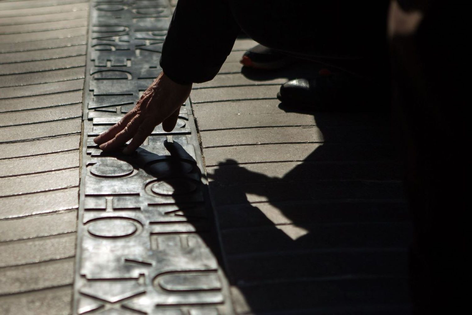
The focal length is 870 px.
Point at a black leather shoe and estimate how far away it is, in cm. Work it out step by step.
Location: (329, 93)
Endpoints: (278, 93), (380, 95)
Apparent span = √((380 - 278)² + (95 - 93)²) = 102 px
Physical span ≈ 20.0 cm
Distance from the camera = focal length · physical span / apparent span = 870 · 20.0 / 102 = 170.6 cm
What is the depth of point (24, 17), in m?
2.209
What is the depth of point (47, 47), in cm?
198.9
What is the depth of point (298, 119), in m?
1.663
